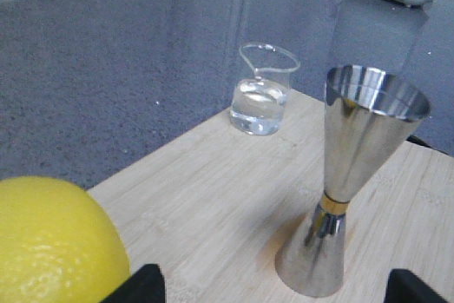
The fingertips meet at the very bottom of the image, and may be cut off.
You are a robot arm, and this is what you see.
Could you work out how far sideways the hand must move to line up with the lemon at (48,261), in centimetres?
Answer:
left 7.9 centimetres
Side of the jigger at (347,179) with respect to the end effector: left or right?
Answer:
right
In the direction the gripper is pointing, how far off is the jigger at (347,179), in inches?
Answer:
~3.5 inches
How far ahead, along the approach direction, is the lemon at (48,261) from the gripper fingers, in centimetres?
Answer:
~3.3 centimetres
